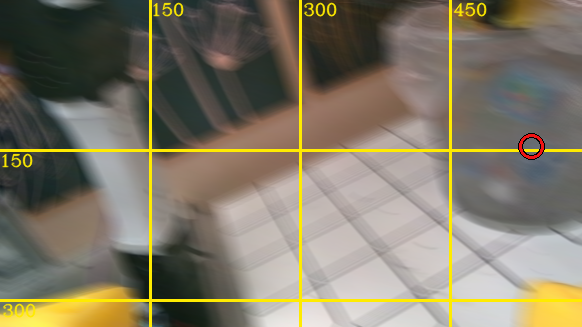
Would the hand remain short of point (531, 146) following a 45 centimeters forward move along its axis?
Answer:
no
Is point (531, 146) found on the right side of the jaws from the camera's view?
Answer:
yes
